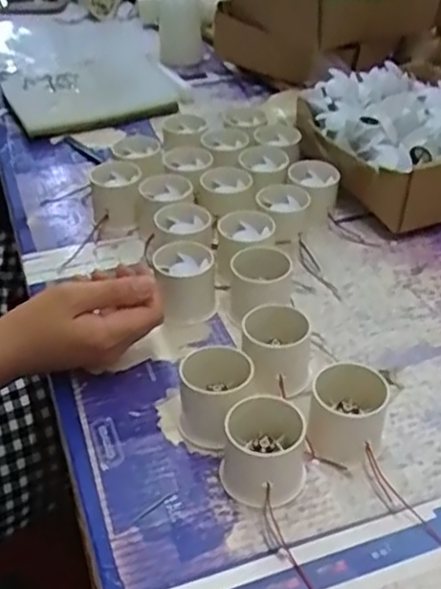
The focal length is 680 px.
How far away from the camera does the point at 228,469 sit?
17.68 inches

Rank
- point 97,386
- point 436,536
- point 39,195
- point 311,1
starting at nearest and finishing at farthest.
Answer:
point 436,536 < point 97,386 < point 39,195 < point 311,1

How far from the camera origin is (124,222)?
691 millimetres

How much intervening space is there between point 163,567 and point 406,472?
17.5 centimetres

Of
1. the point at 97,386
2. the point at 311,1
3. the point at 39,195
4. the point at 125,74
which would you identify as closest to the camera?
the point at 97,386

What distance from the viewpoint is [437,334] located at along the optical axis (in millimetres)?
567

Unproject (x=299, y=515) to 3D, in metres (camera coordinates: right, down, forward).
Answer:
(0.051, 0.142, 0.426)

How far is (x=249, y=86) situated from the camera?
956 millimetres

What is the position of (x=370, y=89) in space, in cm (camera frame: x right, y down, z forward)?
(16.2, -22.0, 75.5)

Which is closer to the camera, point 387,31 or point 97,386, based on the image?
point 97,386

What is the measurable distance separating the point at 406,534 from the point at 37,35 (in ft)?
3.650

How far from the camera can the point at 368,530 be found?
416 millimetres

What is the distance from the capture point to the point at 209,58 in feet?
3.467

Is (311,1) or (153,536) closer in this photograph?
(153,536)

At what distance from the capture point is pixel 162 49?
1.038 meters

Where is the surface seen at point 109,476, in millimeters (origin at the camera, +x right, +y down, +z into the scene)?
(-75, 123, 456)

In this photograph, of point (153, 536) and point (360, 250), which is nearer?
point (153, 536)

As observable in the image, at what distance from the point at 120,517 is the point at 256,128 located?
49.9 centimetres

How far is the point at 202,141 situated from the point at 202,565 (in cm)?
48.4

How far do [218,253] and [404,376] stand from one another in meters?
0.208

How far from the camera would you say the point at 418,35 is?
99.3cm

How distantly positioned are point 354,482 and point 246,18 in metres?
0.716

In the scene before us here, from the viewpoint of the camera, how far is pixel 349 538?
413mm
